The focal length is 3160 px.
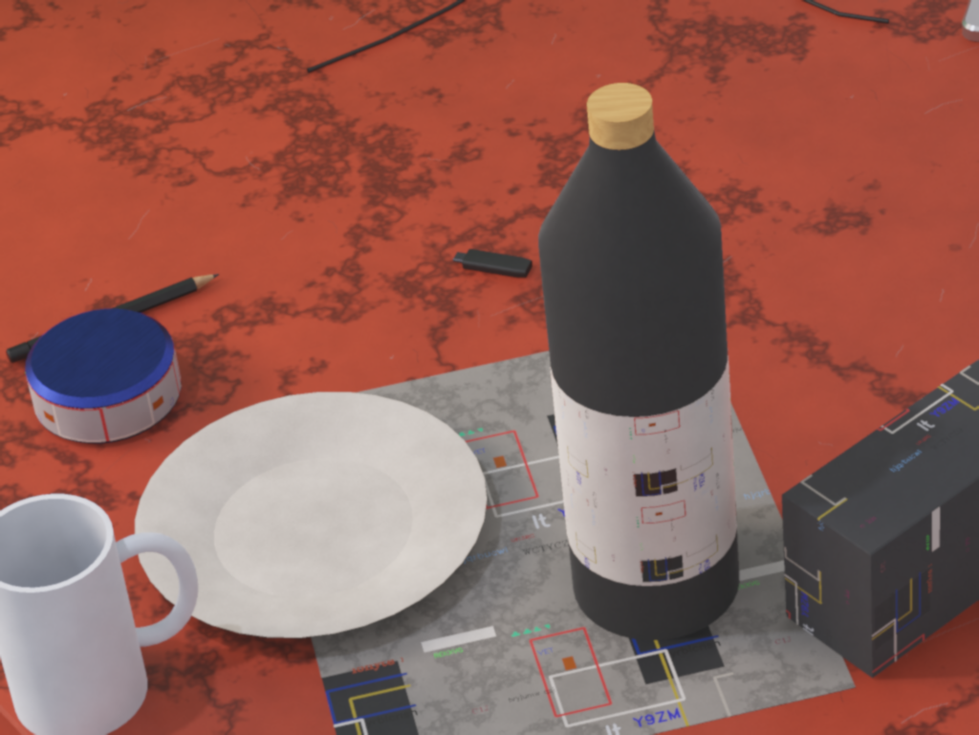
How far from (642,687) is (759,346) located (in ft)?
0.884

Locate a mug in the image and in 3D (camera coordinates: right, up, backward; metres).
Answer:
(78, 619), at (-0.203, -0.124, -1.561)

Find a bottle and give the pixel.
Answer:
(641, 381)

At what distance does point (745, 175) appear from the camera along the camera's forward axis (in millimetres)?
1918

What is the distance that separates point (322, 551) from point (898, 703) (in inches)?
12.71

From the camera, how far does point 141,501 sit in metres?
1.721

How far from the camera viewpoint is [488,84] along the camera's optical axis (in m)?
2.013

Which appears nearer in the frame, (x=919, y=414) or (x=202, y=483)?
(x=919, y=414)

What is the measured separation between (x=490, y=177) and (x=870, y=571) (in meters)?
0.485

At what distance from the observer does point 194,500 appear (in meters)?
1.727

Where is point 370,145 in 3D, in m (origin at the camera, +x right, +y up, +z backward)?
(-0.074, 0.138, -1.975)

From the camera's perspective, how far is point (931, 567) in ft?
5.194

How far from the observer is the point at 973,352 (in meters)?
1.778

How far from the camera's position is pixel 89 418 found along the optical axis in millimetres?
1768

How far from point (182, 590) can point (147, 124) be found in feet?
1.586

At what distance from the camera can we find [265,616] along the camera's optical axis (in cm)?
165.1

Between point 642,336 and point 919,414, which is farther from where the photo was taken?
point 919,414

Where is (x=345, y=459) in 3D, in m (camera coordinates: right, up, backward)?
(-0.080, -0.051, -1.750)

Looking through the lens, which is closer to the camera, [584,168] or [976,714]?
[584,168]
